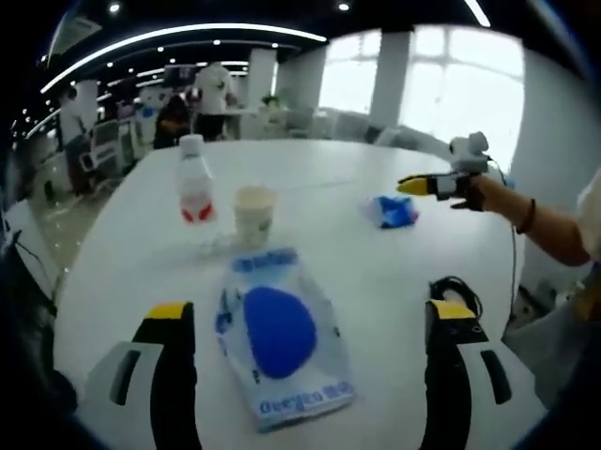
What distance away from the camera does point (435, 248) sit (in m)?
0.36

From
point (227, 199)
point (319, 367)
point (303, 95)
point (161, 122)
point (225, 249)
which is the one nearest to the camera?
point (319, 367)

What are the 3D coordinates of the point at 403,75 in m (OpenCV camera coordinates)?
(1.353, -2.066, 2.052)

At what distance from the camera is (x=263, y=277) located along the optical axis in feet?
0.78

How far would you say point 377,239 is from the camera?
14.51 inches

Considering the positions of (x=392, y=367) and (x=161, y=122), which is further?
(x=161, y=122)

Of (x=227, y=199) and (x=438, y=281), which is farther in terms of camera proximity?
(x=227, y=199)

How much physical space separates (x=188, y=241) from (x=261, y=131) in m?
2.90

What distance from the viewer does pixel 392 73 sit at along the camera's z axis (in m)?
2.20

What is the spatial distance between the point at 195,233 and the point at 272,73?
220.33 inches

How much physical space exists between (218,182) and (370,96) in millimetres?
3221

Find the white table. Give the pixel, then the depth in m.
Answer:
[376,281], 0.279 m

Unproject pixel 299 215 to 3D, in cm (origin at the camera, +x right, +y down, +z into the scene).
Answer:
(-1.9, -1.0, 40.4)

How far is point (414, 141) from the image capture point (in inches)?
89.28

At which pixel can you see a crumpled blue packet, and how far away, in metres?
(392, 211), 0.445 metres

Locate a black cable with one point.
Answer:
(457,286)

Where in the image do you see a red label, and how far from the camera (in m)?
[204,214], 0.242 m

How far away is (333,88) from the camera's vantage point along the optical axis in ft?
11.29

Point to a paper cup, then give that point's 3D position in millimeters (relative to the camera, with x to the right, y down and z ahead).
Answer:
(254, 214), at (-75, -8, 267)

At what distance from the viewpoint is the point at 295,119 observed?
276.7 centimetres

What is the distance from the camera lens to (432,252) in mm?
353

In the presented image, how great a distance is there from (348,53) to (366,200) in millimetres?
3933
